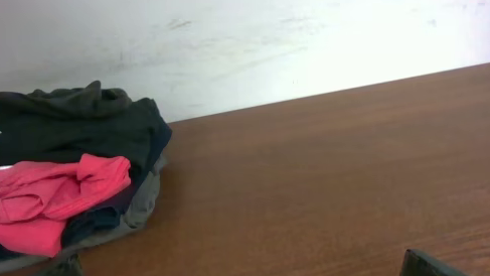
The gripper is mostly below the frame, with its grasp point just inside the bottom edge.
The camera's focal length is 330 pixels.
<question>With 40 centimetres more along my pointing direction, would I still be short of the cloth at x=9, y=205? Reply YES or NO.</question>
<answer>NO.</answer>
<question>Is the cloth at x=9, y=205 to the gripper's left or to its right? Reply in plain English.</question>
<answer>Confirmed: left.</answer>
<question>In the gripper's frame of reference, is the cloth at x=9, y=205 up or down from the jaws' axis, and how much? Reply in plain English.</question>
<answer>Shift 10.2 centimetres down.</answer>
